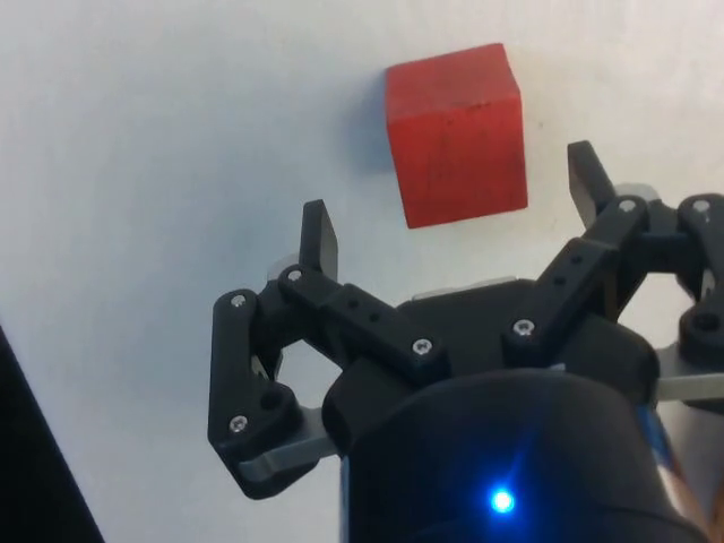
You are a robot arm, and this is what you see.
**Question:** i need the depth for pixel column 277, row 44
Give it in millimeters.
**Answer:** 284 millimeters

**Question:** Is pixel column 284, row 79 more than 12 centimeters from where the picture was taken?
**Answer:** yep

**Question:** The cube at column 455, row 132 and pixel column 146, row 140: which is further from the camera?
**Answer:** pixel column 146, row 140

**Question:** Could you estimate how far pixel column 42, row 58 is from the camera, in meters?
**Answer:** 0.292 meters

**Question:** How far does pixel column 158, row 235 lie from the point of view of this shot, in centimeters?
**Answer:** 34.7 centimeters

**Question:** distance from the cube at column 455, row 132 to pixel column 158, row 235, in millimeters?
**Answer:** 171 millimeters

